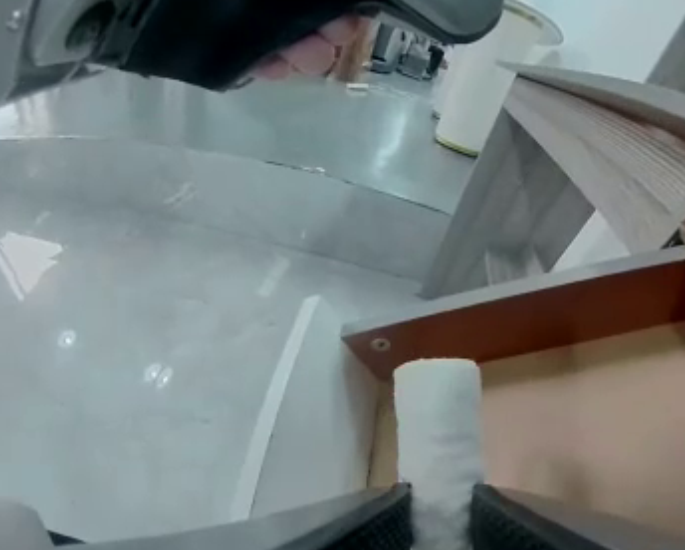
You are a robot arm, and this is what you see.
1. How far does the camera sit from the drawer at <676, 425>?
about 0.075 m
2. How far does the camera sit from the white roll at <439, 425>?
about 0.095 m
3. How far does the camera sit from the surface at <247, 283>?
about 0.921 m
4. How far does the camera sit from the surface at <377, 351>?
about 0.191 m
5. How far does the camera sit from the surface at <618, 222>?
about 0.150 m
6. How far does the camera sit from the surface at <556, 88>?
about 0.311 m
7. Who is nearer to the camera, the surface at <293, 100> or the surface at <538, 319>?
the surface at <538, 319>
